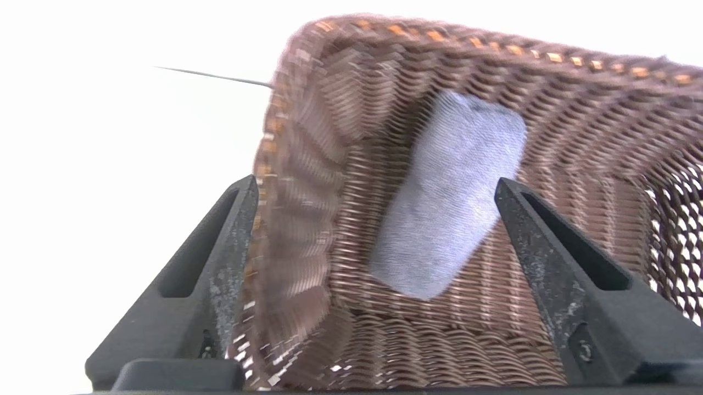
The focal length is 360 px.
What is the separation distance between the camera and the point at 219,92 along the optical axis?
29.6cm

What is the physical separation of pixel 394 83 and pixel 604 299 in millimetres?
170

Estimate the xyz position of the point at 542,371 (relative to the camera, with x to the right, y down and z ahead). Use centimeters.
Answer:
(11.7, 10.5, 21.4)

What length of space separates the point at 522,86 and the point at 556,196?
0.11 metres

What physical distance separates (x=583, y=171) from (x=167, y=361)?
29.6 centimetres

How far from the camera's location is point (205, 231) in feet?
0.31

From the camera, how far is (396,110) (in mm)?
237

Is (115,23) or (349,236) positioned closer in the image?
(349,236)

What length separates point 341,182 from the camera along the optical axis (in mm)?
261

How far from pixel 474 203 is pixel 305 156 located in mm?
99

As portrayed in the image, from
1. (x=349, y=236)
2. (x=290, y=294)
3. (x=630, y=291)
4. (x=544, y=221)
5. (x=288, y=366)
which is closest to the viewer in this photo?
(x=630, y=291)

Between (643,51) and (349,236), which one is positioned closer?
(349,236)

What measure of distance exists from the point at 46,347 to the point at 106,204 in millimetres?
112

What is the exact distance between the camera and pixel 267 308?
0.17 meters

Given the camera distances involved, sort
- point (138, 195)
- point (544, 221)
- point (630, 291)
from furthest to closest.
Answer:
point (138, 195), point (544, 221), point (630, 291)

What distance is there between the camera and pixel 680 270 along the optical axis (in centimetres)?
23.6

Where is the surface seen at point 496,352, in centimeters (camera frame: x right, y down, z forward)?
(9.3, 9.8, 22.5)

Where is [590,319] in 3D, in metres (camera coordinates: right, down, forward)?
(0.050, 0.025, 0.073)

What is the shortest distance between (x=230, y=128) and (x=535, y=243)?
25.5 cm

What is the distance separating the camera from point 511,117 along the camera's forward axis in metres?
0.20

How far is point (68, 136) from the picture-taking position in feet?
0.95

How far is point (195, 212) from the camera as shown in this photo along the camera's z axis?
27.7 centimetres

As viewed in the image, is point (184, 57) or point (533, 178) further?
point (184, 57)
